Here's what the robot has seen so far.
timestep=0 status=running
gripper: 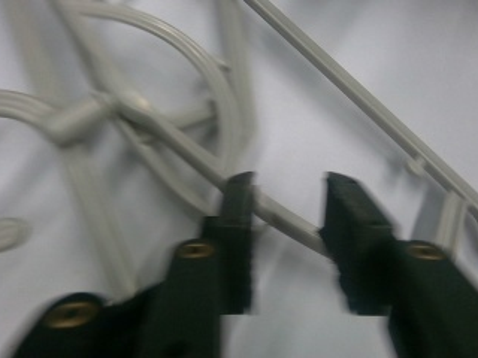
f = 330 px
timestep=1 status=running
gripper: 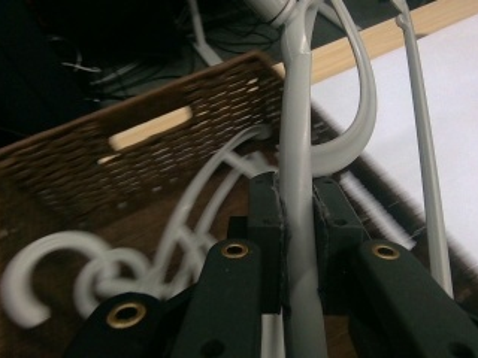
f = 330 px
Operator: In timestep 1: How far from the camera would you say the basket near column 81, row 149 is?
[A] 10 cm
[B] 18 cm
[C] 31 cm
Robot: C
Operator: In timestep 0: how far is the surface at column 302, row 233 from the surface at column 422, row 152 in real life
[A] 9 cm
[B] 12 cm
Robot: A
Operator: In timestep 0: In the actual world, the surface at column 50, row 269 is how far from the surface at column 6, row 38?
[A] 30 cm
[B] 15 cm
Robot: B
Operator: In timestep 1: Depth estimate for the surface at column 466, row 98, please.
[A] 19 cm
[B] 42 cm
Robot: B
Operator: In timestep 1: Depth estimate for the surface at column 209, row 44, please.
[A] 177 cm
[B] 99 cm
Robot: A
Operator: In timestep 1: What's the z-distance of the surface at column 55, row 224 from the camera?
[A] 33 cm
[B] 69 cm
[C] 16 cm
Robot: A
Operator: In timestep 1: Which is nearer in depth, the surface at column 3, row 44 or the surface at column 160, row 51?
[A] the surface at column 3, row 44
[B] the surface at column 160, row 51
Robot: A
